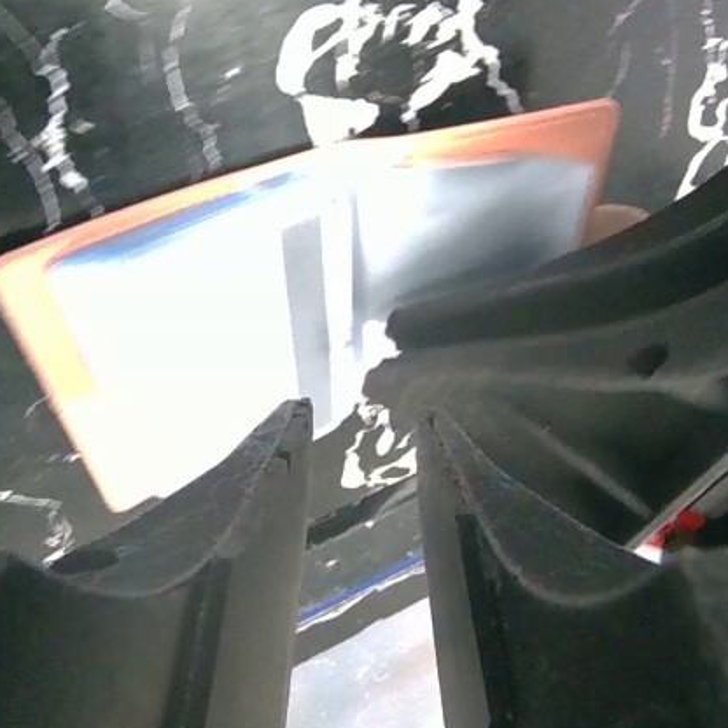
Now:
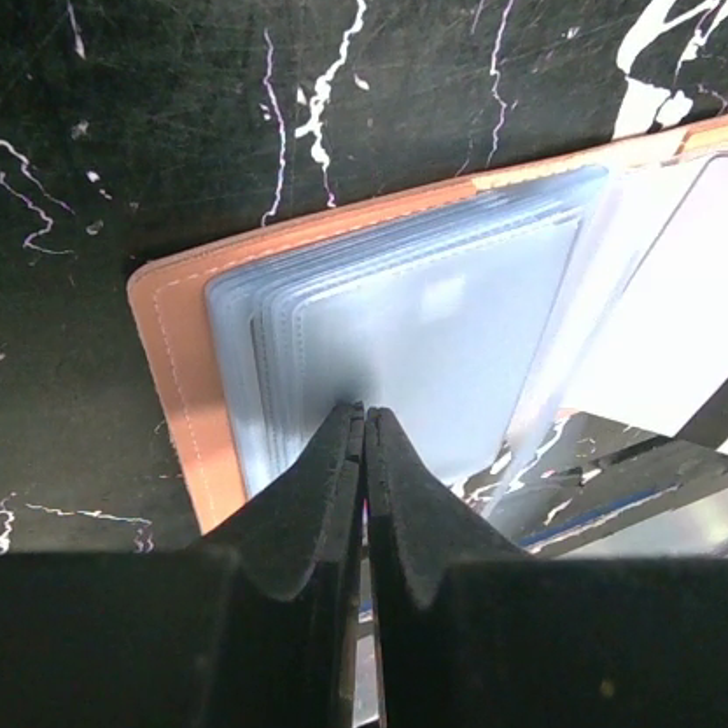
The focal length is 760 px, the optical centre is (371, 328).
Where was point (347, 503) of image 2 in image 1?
on the gripper
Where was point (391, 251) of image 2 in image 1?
[155, 243]
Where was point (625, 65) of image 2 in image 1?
[293, 88]
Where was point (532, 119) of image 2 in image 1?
[239, 134]
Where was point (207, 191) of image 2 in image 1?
out of view
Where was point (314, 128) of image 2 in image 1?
[57, 163]
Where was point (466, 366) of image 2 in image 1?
[265, 334]
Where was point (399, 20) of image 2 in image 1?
[92, 80]
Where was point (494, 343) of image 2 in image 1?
[280, 312]
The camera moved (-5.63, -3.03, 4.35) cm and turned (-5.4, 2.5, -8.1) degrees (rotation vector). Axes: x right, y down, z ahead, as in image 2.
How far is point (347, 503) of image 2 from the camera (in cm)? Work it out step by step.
Match in image 1: it moves with the camera, so can't triangulate
Depth by eye ≈ 9.5 cm
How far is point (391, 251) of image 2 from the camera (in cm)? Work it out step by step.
Match in image 1: (155, 243)
Lens distortion: small
Without the rotation = (155, 243) rotated by (5.4, -2.5, 8.1) degrees = (135, 135)
Parallax in x = 135 - 391 = -256 px
Pixels from centre = 135 - 371 = -236 px
Depth = (focal length · move right - pixels from centre · move ahead) / parallax = (760 · (-5.63) - (-236) · 4.35) / (-256) = (-4278.8 - (-1026.6)) / (-256) = -3252.2 / (-256) = 12.7 cm
